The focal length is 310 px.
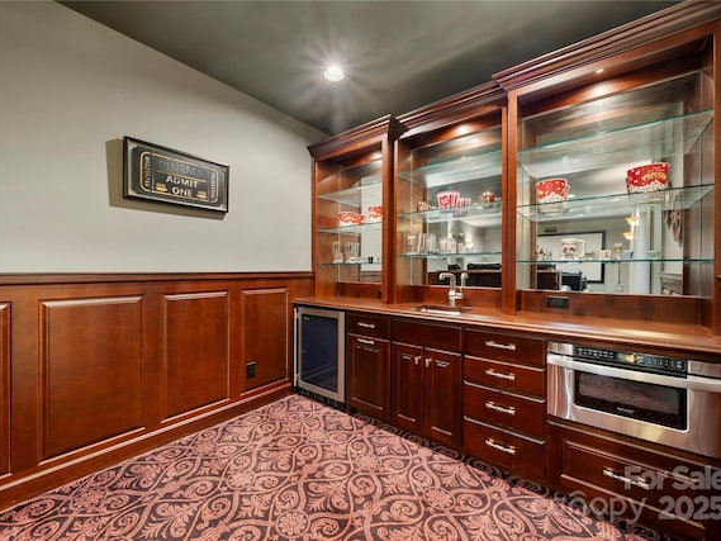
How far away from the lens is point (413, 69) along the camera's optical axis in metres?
2.44

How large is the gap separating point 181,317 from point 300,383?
1.29m

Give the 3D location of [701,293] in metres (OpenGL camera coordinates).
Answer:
(1.88, -0.13, -1.80)

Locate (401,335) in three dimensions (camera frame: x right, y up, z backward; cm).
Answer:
(29, -48, -233)

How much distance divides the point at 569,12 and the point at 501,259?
154 centimetres

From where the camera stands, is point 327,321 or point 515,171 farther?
point 327,321

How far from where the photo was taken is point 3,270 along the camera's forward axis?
1597 millimetres

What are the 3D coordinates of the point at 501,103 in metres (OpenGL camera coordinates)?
(0.99, 1.19, -2.26)

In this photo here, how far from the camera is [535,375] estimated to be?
1.78 metres

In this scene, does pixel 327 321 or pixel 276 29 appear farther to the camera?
pixel 327 321

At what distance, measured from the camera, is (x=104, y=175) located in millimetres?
1944

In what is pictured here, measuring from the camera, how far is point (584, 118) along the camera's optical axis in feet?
7.13

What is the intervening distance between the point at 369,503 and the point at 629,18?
3204mm

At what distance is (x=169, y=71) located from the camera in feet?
7.36

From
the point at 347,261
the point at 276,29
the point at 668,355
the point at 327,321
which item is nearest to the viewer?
the point at 668,355

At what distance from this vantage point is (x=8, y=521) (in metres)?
1.49

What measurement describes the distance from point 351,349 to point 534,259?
1557mm

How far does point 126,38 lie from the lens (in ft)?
6.66

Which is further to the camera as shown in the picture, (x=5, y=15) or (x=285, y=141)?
(x=285, y=141)

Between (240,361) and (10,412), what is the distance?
1339 mm

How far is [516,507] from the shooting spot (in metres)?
1.66

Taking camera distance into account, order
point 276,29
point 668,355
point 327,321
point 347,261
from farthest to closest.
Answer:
1. point 347,261
2. point 327,321
3. point 276,29
4. point 668,355

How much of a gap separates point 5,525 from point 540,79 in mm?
3869
